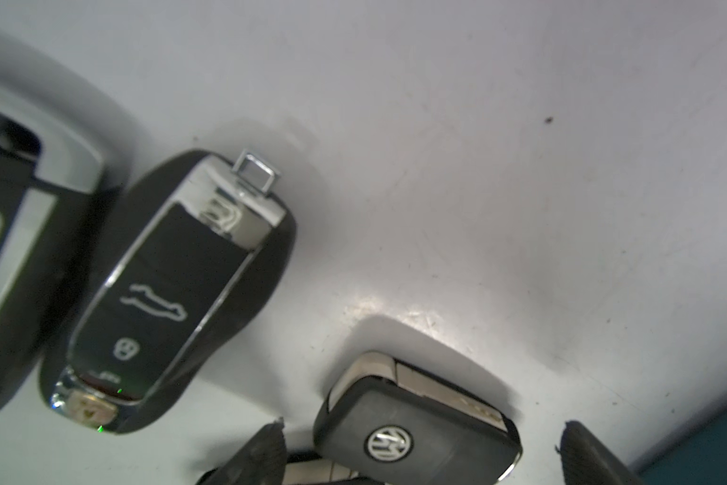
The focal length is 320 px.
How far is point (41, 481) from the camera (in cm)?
10.2
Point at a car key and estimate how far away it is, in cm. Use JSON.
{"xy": [402, 426], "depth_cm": 9.0}
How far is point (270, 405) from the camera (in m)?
0.10
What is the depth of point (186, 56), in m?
0.06
